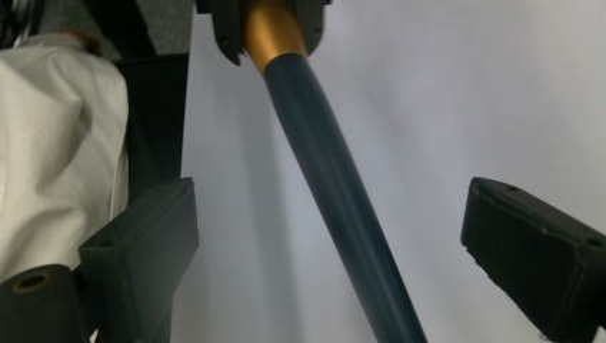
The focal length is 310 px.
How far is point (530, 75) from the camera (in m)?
0.204
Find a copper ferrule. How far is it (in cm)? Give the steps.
Pixel: (275, 39)
Endpoints: (245, 42), (296, 21)
Apparent span = √((296 − 245)² + (42 − 21)²) = 55 px
True span ≈ 2.1 cm
Distance from the camera = focal length × true span ÷ apparent span = 310 × 2.1 ÷ 55 = 11.8 cm
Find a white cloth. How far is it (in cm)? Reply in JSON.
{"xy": [63, 105], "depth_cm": 24.4}
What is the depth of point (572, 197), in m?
0.182
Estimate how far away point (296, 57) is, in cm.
10.6
